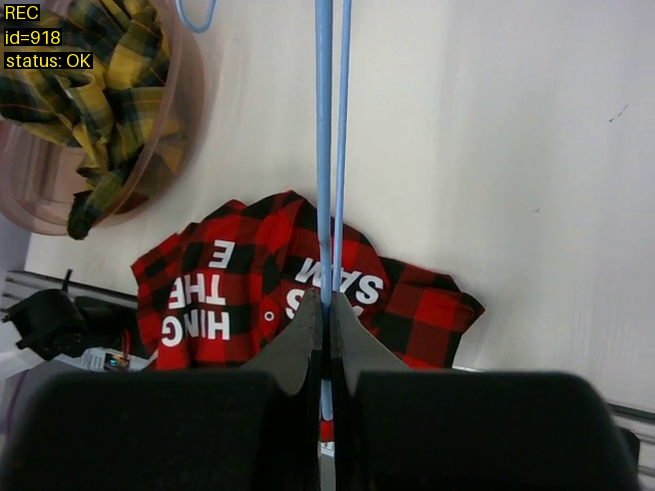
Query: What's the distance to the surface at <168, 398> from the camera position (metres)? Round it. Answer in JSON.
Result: {"value_m": 0.03}
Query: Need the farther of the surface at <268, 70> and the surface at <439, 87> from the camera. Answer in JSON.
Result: {"value": "surface at <268, 70>"}
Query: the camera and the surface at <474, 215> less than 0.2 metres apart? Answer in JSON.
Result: {"value": false}
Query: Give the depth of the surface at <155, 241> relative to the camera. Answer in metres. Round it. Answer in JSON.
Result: {"value_m": 0.64}
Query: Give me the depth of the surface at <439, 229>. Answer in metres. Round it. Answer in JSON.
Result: {"value_m": 0.48}
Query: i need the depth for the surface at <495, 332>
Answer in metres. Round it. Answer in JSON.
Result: {"value_m": 0.45}
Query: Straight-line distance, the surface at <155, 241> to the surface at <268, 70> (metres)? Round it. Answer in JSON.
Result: {"value_m": 0.32}
